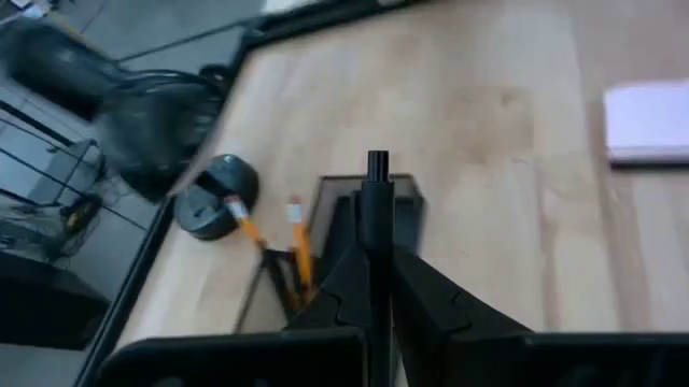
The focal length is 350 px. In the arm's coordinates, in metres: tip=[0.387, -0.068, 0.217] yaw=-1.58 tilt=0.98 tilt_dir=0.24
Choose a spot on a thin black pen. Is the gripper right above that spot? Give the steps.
Thin black pen: at (376, 219)
Going straight down, the gripper lands at: (379, 257)
Error right in the picture ~ 0.003 m
Error up in the picture ~ 0.006 m
Picture right, in the arm's axes = (cos(yaw), sin(yaw)) = (cos(-1.58), sin(-1.58)) = (-0.009, -1.000)
Picture up, in the arm's axes = (-sin(yaw), cos(yaw)) = (1.000, -0.009)
Move = error right * picture right + error up * picture up = 0.003 * (-0.009, -1.000) + 0.006 * (1.000, -0.009) = (0.006, -0.003) m
Goal = tip + move = (0.387, -0.068) + (0.006, -0.003) = (0.393, -0.071) m
Distance to move = sqrt(0.006**2 + (-0.003)**2) = 0.007 m
Lined up (within 0.02 m)? 0.007 < 0.02, so yes
